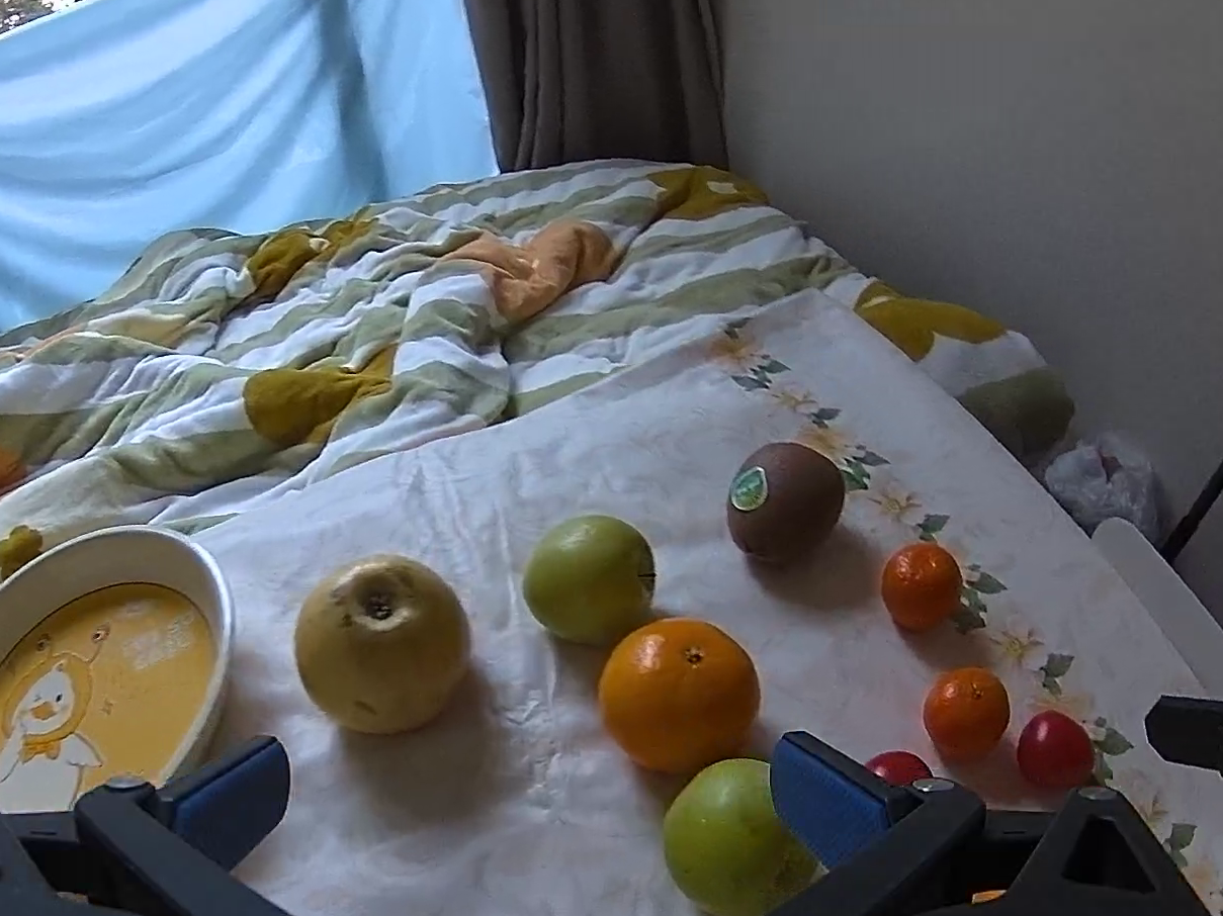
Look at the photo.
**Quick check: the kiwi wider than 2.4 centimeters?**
yes

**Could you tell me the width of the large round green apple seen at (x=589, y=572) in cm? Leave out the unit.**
5.1

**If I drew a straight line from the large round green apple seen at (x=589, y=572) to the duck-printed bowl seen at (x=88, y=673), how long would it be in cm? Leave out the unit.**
25.3

